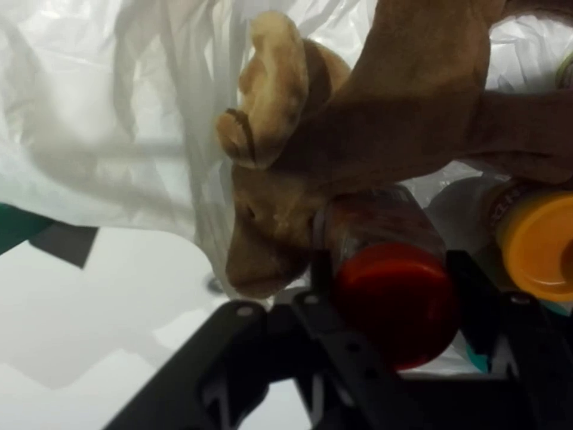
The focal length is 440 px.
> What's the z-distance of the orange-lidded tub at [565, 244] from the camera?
0.190 m.
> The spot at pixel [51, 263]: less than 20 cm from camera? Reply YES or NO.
NO.
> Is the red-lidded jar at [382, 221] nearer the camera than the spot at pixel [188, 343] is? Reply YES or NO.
NO.
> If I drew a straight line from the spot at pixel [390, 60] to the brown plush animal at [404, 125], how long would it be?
0.027 m.
